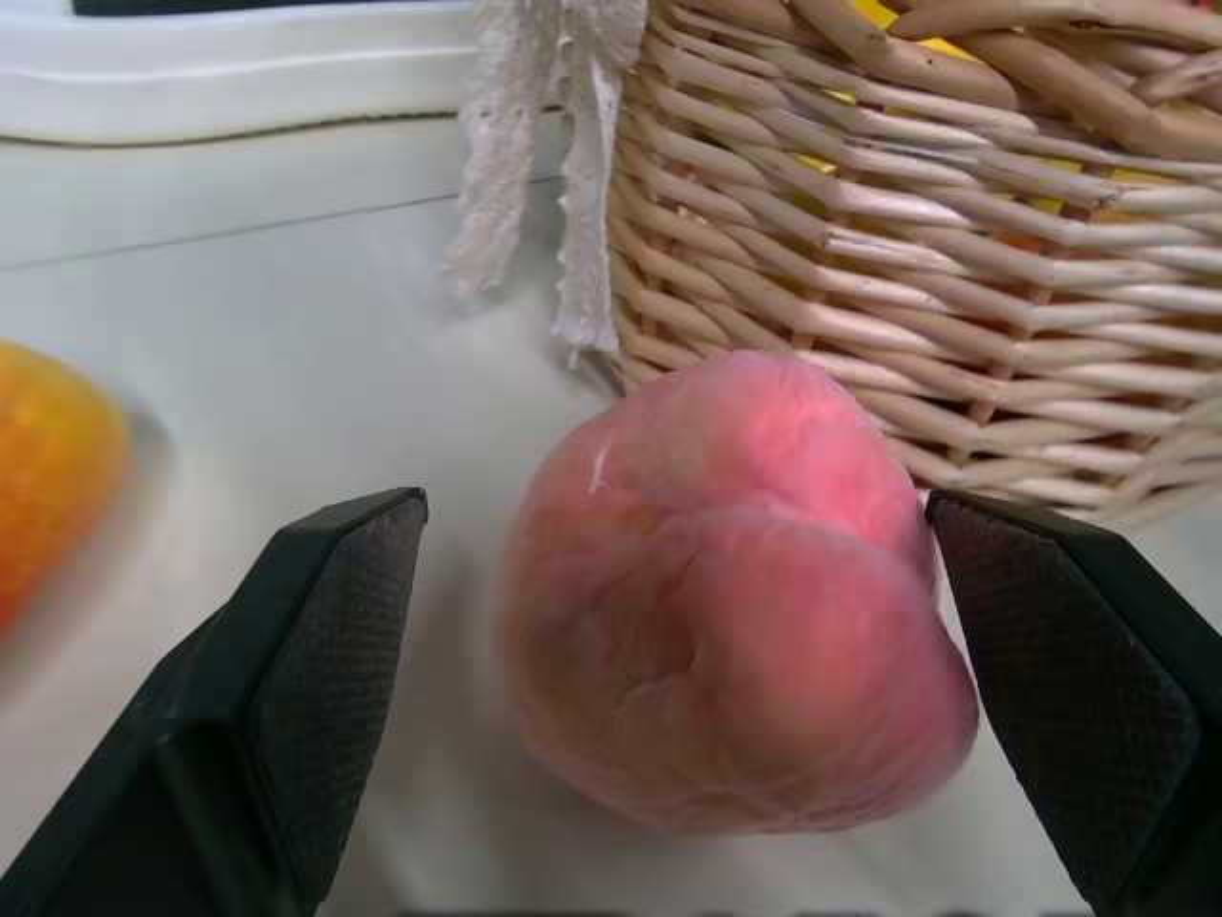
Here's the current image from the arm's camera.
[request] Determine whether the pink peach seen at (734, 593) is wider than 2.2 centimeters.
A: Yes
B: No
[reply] A
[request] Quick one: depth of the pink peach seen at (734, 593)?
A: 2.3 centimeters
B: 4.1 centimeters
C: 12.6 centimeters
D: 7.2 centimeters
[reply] D
